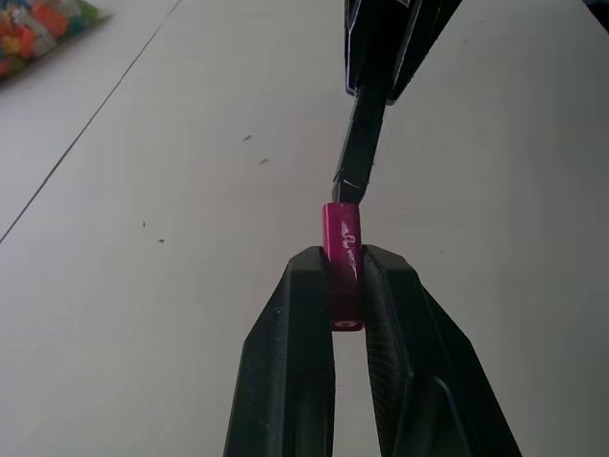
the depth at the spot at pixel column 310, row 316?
The spot at pixel column 310, row 316 sits 68 millimeters from the camera.

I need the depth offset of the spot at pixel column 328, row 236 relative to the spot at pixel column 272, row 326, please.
Relative to the camera, the spot at pixel column 328, row 236 is deeper than the spot at pixel column 272, row 326 by 26 millimeters.

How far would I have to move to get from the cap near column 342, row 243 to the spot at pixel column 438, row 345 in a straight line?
The distance of the cap near column 342, row 243 from the spot at pixel column 438, row 345 is about 37 millimeters.

